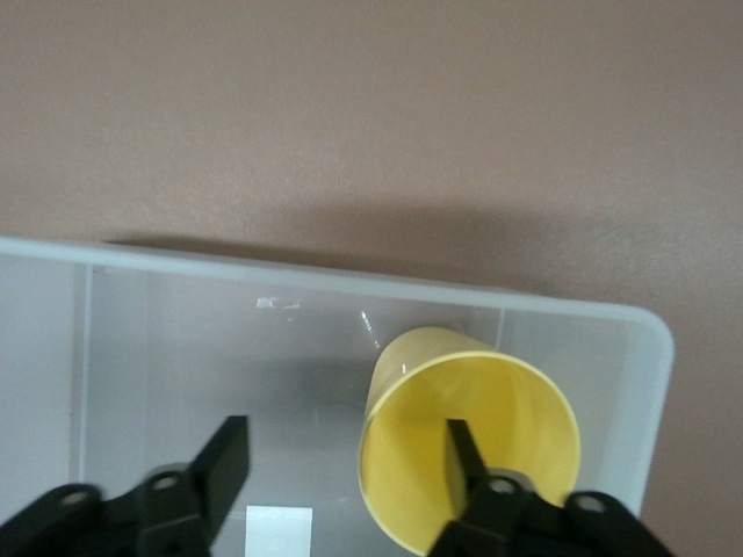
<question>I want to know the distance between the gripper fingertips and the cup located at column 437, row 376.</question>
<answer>81 mm</answer>
